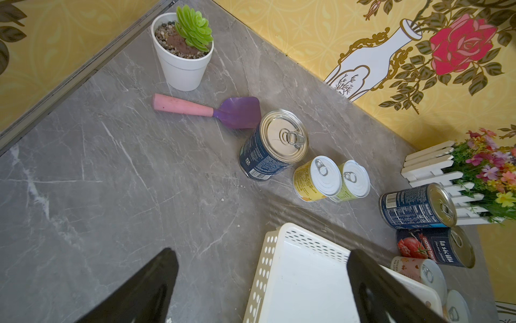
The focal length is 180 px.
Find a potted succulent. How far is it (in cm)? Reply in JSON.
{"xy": [181, 31], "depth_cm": 26.6}
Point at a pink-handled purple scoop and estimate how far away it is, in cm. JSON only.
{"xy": [239, 115], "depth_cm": 37.3}
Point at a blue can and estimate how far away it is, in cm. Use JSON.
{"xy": [422, 206], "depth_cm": 37.7}
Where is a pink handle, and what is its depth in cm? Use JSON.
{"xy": [165, 103], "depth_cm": 30.0}
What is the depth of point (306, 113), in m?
0.473
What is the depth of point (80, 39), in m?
0.312
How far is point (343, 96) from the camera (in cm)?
56.5
